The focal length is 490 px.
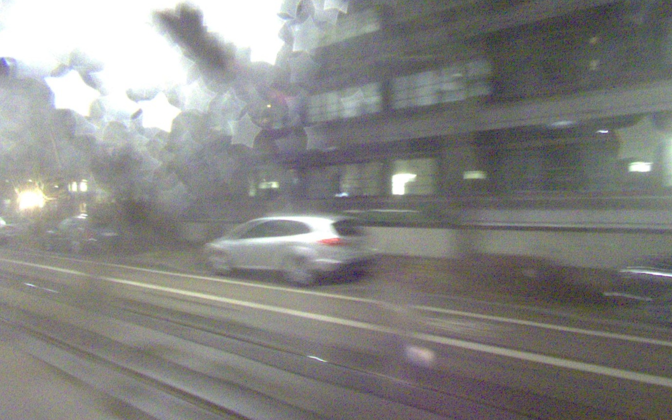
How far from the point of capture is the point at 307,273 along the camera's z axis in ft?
33.6

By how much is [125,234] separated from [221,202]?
13.5 meters

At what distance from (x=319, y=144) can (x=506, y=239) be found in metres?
16.6

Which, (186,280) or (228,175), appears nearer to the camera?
(186,280)

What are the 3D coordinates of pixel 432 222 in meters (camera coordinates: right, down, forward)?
(2.88, 0.37, 14.79)

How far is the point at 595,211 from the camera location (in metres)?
19.3

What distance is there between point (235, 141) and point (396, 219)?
1970 cm

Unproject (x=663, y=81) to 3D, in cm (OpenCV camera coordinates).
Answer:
(1172, -449, 1801)

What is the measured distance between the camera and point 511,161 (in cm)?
2112

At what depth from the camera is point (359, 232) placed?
10.4m

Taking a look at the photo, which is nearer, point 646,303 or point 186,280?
point 646,303

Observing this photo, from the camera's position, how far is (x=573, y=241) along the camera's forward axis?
38.4 feet

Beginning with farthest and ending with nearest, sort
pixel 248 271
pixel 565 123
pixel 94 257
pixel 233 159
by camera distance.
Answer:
1. pixel 233 159
2. pixel 565 123
3. pixel 94 257
4. pixel 248 271

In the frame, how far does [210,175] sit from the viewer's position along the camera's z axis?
34440 millimetres

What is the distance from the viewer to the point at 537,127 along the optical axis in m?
19.4

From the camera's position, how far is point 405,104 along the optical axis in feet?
79.9

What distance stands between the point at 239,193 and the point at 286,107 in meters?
7.10

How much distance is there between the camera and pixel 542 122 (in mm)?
20563

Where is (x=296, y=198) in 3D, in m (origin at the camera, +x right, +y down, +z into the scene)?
(-2.25, -0.61, 27.55)

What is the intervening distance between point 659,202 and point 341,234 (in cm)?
1404

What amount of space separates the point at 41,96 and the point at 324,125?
44.4 ft

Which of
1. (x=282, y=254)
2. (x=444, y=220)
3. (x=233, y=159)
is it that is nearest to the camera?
(x=282, y=254)

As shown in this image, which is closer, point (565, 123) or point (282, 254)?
point (282, 254)
